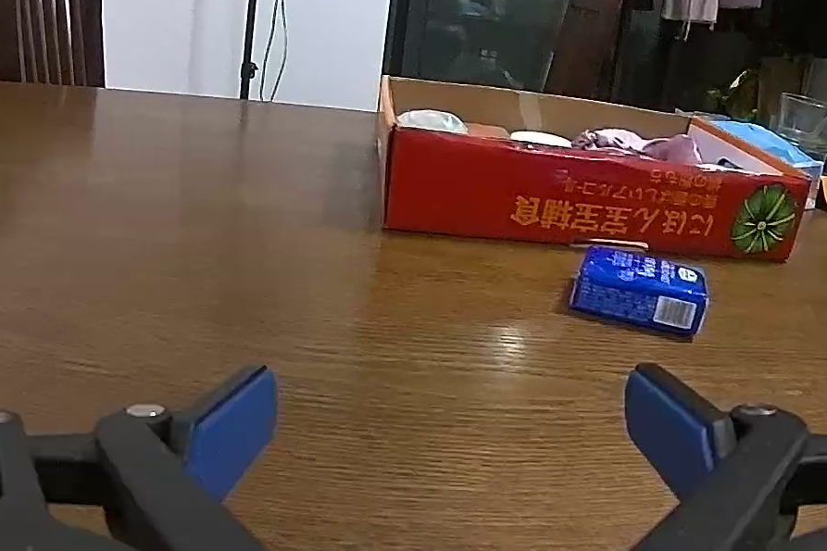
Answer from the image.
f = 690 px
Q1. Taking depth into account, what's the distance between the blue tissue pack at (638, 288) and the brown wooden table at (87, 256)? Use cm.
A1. about 30.9 centimetres

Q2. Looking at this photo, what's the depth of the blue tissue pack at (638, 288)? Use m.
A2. about 0.364 metres

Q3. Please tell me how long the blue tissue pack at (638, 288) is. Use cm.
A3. about 7.4 centimetres

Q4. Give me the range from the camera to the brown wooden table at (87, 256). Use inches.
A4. about 14.0 inches

